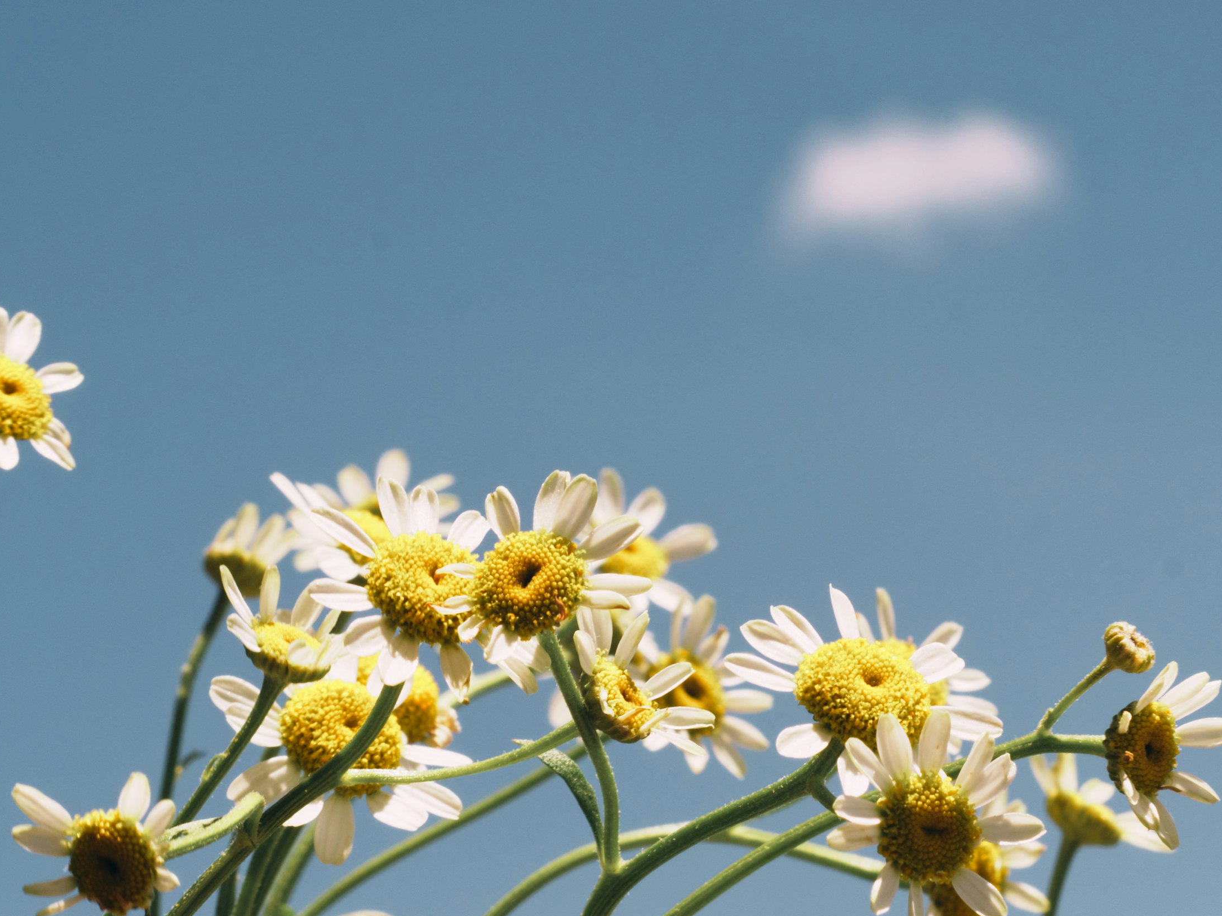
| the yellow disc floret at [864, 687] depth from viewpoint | 0.137 m |
